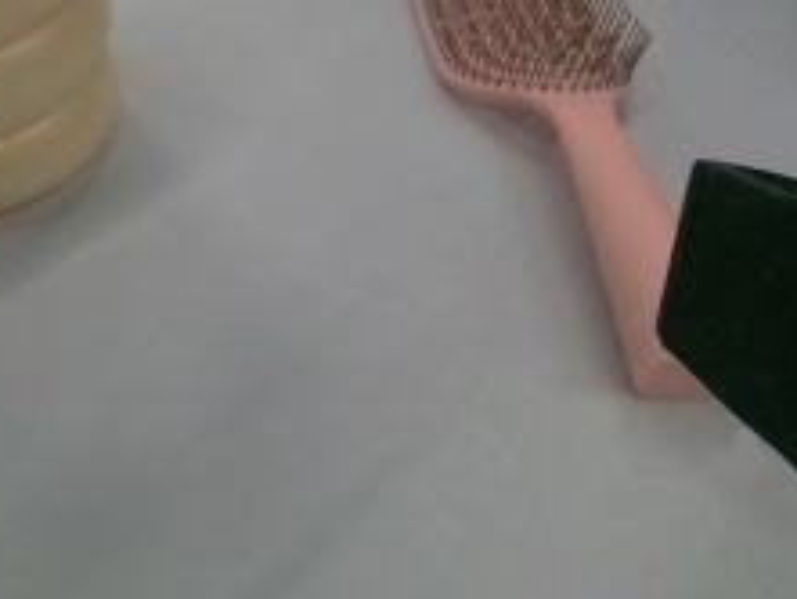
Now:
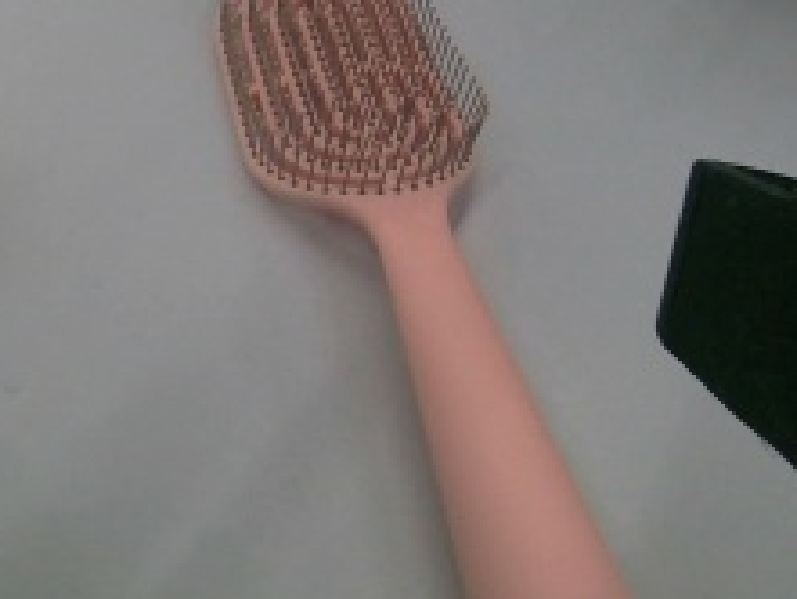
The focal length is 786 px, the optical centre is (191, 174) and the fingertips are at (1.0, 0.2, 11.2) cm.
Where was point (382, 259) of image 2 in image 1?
[559, 135]
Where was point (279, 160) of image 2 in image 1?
[471, 70]
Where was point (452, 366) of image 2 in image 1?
[622, 201]
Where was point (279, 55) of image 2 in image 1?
out of view
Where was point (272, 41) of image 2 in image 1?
out of view
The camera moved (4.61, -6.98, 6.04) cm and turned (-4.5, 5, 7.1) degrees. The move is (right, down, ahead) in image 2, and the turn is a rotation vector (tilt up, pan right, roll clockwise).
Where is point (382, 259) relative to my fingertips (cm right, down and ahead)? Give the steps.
In image 1: (559, 135)
Lens distortion: small
Without the rotation = (559, 135) rotated by (4.5, -5, -7.1) degrees = (470, 35)
Disparity in y = 35 - 259 = -224 px
Pixels from centre = 35 - 174 = -139 px
Depth = (focal length × move down - pixels from centre × move ahead) / disparity = (786 × (-6.98) - (-139) × 6.04) / (-224) = (-5486.28 - (-839.56)) / (-224) = -4646.72 / (-224) = 20.7 cm
Right of the camera = (x - centre x) × depth / focal length = (382 - 191) × 20.7 / 786 = 5.0 cm
Down from the camera = (y - centre y) × depth / focal length = (259 - 174) × 20.7 / 786 = 2.2 cm
Offset = (right, down, depth) - fingertips = (5.0, 2.2, 20.7) - (1.0, 0.2, 11.2) = (4.0, 2.0, 9.5) cm
Would closing now pinch that exact spot? no
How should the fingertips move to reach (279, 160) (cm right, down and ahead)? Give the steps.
In image 1: (471, 70)
Lens distortion: small
Without the rotation = (471, 70) rotated by (4.5, -5, -7.1) degrees = (381, -19)
Disparity in y = -19 - 160 = -179 px
Pixels from centre = -19 - 174 = -193 px
Depth = (focal length × move down - pixels from centre × move ahead) / disparity = (786 × (-6.98) - (-193) × 6.04) / (-179) = (-5486.28 - (-1165.72)) / (-179) = -4320.56 / (-179) = 24.1 cm
Right of the camera = (x - centre x) × depth / focal length = (279 - 191) × 24.1 / 786 = 2.7 cm
Down from the camera = (y - centre y) × depth / focal length = (160 - 174) × 24.1 / 786 = -0.4 cm
Offset = (right, down, depth) - fingertips = (2.7, -0.4, 24.1) - (1.0, 0.2, 11.2) = (1.7, -0.6, 12.9) cm
Would closing now pinch that exact spot? no
